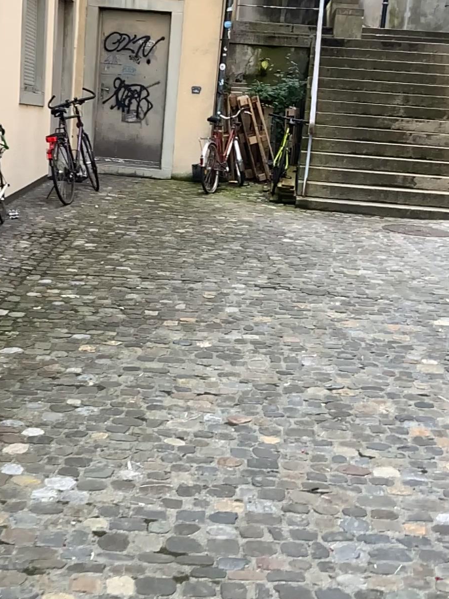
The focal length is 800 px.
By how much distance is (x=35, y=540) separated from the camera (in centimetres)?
259

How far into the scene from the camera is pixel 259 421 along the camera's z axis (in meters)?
3.56

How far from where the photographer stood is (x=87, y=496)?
2867 mm

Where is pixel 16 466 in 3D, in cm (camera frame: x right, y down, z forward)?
(-79, 63, 303)

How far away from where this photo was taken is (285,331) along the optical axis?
15.7 ft

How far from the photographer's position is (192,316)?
16.2ft

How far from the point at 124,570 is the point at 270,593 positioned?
17.7 inches

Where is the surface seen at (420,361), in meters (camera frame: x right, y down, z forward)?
(1.07, 0.34, 4.43)

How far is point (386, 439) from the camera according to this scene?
3476 mm

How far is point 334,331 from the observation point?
4828 millimetres

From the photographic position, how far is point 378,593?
97.1 inches

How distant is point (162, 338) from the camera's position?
451 cm

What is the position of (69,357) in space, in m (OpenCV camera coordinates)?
(-0.81, 0.30, 4.13)
